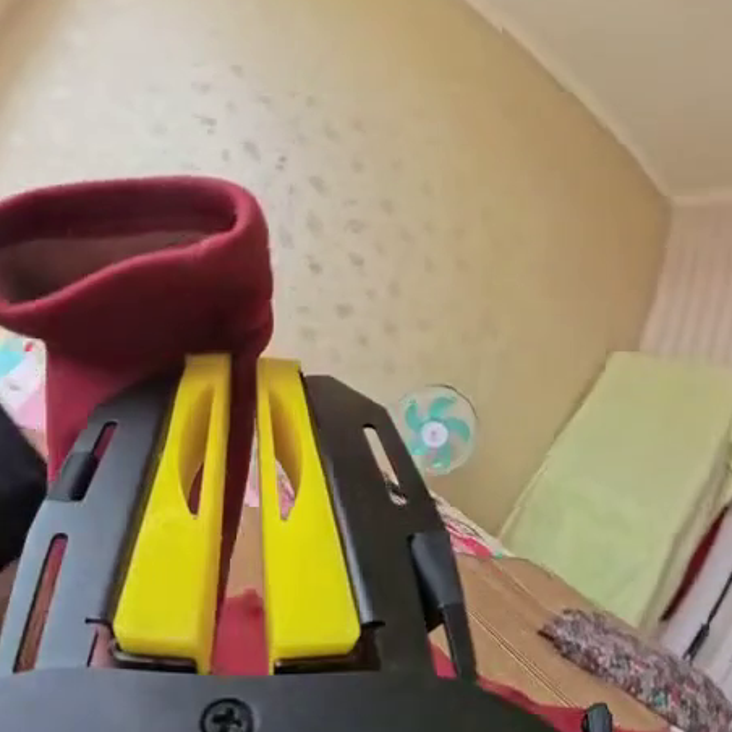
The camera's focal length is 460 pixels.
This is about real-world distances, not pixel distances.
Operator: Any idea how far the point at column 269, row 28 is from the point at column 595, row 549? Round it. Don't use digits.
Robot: two hundred eighty centimetres
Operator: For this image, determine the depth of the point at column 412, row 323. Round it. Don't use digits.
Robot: two hundred four centimetres
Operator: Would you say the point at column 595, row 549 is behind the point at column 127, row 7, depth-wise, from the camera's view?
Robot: yes
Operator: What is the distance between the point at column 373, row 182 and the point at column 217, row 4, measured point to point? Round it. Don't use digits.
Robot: one hundred three centimetres
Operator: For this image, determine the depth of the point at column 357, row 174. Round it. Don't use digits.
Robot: one hundred eighty-four centimetres
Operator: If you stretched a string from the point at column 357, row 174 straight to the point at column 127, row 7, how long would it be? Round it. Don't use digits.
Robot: one hundred twenty-three centimetres
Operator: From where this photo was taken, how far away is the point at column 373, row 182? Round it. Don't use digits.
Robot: one hundred eighty-seven centimetres
